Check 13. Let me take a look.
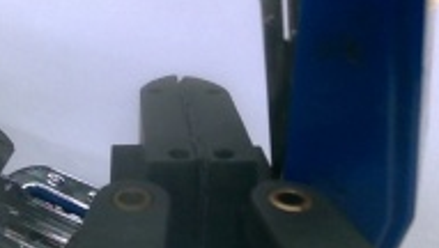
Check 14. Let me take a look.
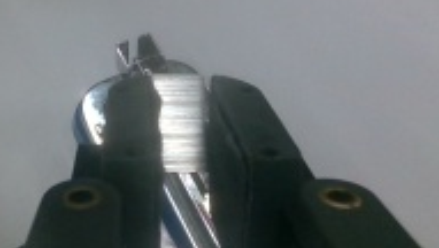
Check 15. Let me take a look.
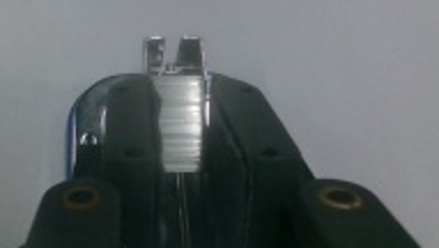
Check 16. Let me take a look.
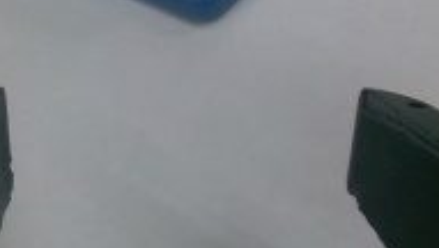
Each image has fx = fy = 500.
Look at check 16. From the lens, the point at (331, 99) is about 17.5 centimeters away.
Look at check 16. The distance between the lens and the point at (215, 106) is 17.1 centimeters.
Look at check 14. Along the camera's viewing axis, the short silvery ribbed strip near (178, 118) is 9.1 centimeters out.
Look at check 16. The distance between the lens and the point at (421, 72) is 18.4 centimeters.
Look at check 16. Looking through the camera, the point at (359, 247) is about 14.5 centimeters away.
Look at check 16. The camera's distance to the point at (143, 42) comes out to 18.8 centimeters.
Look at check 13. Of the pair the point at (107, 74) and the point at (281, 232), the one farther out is the point at (107, 74).
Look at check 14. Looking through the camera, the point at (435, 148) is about 22.3 centimeters away.
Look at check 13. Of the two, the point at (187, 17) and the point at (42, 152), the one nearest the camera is the point at (42, 152).
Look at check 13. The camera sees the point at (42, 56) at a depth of 24.1 centimeters.
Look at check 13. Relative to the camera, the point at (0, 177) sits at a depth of 15.3 centimeters.
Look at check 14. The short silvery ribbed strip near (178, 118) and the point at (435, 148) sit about 16.2 centimeters from each other.
